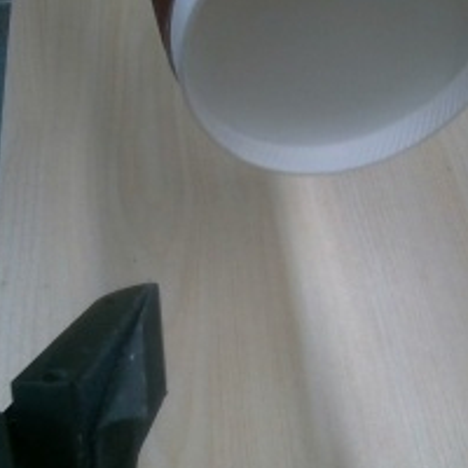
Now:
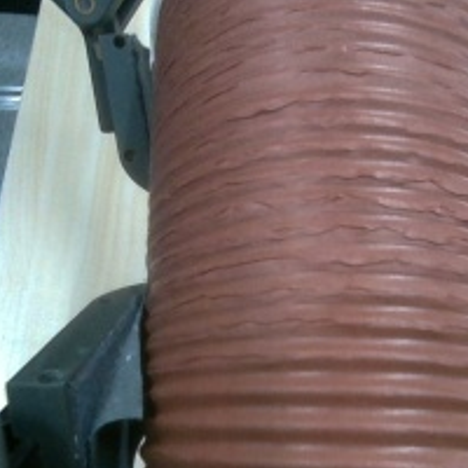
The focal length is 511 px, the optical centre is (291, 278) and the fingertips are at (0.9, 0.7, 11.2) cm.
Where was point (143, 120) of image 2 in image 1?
out of view
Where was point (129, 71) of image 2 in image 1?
out of view
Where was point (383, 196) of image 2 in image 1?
out of view
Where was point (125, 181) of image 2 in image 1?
[129, 32]
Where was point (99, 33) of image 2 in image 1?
out of view
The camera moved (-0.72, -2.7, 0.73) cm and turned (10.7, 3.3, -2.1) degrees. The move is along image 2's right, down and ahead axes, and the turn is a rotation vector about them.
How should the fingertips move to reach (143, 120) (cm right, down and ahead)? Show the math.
Match in image 1: out of view, so can't triangulate
Estimated depth ≈ 13.5 cm
Right of the camera = (x - centre x) * depth / focal length = (143 - 291) * 13.5 / 511 = -3.9 cm
Down from the camera = (y - centre y) * depth / focal length = (120 - 278) * 13.5 / 511 = -4.2 cm
From the fingertips = (right, down, depth) - fingertips = (-3.9, -4.2, 13.5) - (0.9, 0.7, 11.2) = (-4.8, -4.9, 2.3) cm
Would closing now pinch that exact spot? no
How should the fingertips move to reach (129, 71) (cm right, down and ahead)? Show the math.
Match in image 1: out of view, so can't triangulate
Estimated depth ≈ 13.1 cm
Right of the camera = (x - centre x) * depth / focal length = (129 - 291) * 13.1 / 511 = -4.2 cm
Down from the camera = (y - centre y) * depth / focal length = (71 - 278) * 13.1 / 511 = -5.3 cm
From the fingertips = (right, down, depth) - fingertips = (-4.2, -5.3, 13.1) - (0.9, 0.7, 11.2) = (-5.1, -6.0, 1.9) cm
Would closing now pinch that exact spot? no
